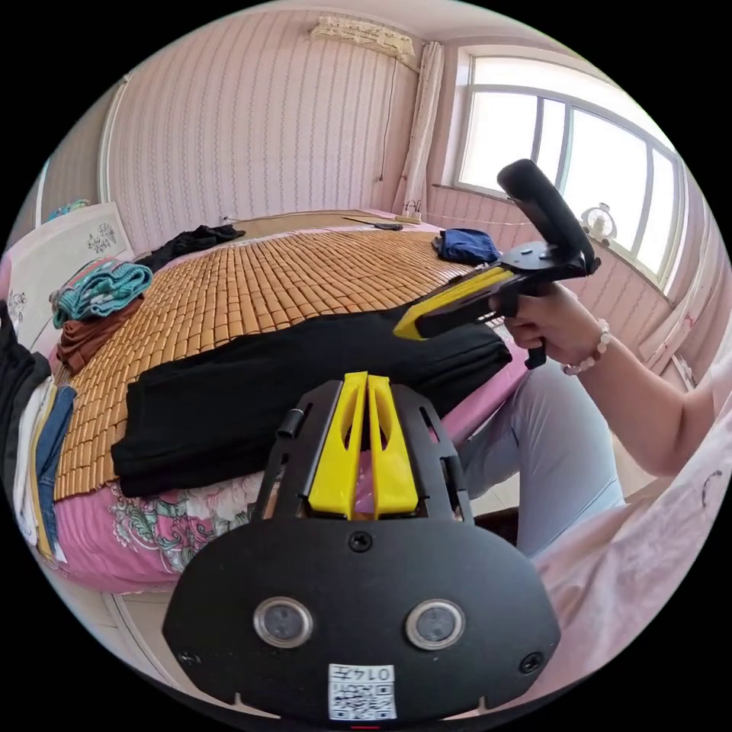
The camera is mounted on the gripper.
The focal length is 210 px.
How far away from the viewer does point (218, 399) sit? 21.7 cm
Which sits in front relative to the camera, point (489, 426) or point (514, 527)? point (514, 527)
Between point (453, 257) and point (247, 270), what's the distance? 77.1 cm
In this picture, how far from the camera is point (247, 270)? 57.1 cm
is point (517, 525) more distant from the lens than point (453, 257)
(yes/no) no
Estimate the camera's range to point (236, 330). 34.4 cm
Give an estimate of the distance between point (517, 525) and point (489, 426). 29.0 cm
